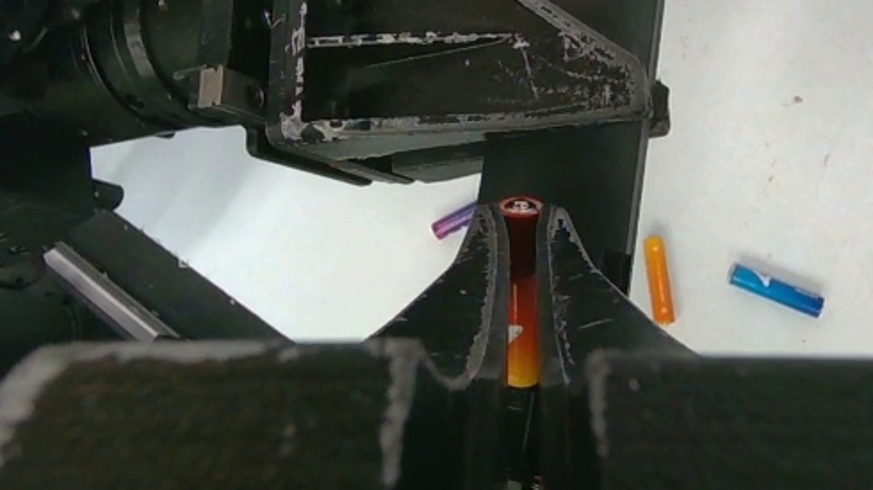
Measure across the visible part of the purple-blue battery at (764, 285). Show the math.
Real span ≈ 4.3 cm
Edge pixels: (731, 273), (821, 308)
Span in pixels = √((821 − 731)² + (308 − 273)²) = 97 px
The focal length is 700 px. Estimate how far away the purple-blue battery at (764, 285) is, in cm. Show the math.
Depth = focal length × real span ÷ span in pixels = 700 × 4.3 ÷ 97 = 31.0 cm
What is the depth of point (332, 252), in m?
0.407
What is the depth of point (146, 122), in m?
0.215
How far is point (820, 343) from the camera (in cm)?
32.5
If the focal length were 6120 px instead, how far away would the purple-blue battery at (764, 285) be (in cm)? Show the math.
Depth = focal length × real span ÷ span in pixels = 6120 × 4.3 ÷ 97 = 271.3 cm
